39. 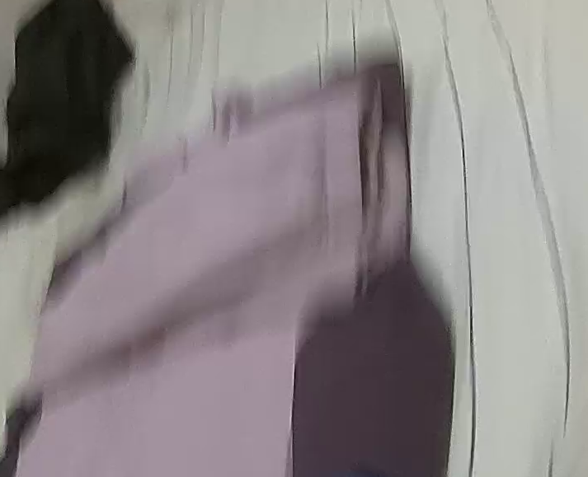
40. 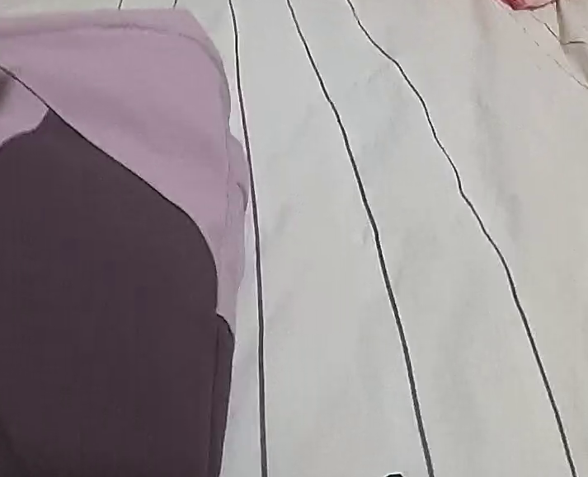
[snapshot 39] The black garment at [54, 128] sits 85.9 cm from the camera.
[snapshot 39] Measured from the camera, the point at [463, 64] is 40.4 cm away.
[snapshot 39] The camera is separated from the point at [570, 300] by 25.4 cm.
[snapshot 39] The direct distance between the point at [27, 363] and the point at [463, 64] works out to 68.2 cm.
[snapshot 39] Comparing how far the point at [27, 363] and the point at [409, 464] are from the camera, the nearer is the point at [409, 464].
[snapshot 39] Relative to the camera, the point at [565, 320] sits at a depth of 25.0 cm.
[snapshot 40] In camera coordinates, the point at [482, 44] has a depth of 41.7 cm.
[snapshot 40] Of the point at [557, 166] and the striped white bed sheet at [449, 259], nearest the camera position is the striped white bed sheet at [449, 259].
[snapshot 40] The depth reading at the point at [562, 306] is 20.9 cm.
